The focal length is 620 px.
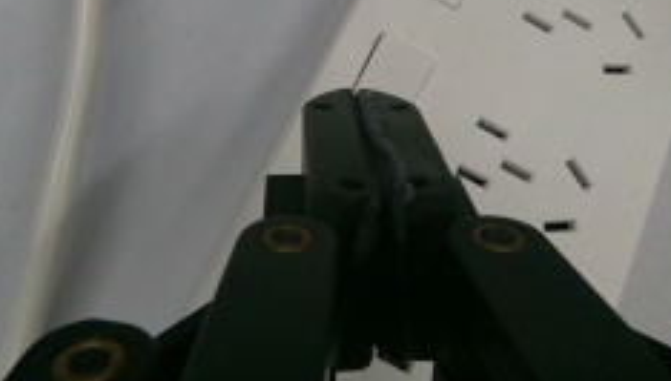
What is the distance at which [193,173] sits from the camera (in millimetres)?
154

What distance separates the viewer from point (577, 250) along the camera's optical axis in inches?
5.83

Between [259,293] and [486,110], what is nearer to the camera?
[259,293]

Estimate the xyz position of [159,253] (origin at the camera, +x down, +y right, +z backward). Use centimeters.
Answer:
(1.5, -4.2, -14.9)

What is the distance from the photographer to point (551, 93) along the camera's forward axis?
152 millimetres

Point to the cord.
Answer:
[64, 124]

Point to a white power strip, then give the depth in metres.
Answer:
(566,38), 0.155 metres

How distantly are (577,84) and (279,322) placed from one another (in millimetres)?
120

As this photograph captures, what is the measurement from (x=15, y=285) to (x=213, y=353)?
0.104 metres

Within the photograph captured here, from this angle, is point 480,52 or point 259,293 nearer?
point 259,293

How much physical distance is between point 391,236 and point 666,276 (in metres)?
0.130

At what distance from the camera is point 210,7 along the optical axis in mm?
161

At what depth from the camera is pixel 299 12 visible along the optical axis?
0.166 m

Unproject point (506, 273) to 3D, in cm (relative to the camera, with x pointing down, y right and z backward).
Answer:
(0.9, 1.9, -7.0)

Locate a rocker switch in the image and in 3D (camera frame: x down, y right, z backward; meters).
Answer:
[397, 64], at (-0.029, 0.014, -0.143)

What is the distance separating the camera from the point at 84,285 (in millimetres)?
145

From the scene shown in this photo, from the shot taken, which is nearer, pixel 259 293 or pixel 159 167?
pixel 259 293

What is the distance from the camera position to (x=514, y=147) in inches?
5.83

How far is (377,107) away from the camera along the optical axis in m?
0.100

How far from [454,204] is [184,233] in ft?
0.289
